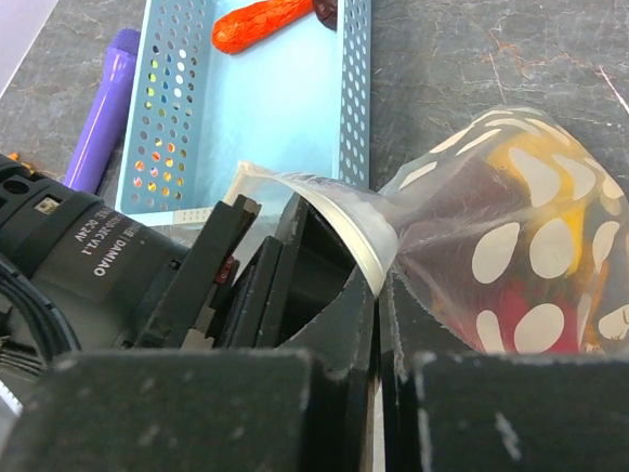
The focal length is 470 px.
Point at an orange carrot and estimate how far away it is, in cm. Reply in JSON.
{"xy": [249, 23], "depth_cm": 46.9}
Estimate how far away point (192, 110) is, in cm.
47.8
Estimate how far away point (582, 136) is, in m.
0.36
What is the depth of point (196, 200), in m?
0.47
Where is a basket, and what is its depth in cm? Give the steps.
Location: (265, 106)
Opposite edges: (134, 89), (368, 89)
Size in pixels = 368 - 134 = 234 px
Actual size ≈ 21.2 cm
Depth = focal length · actual size / size in pixels = 470 · 21.2 / 234 = 42.6 cm
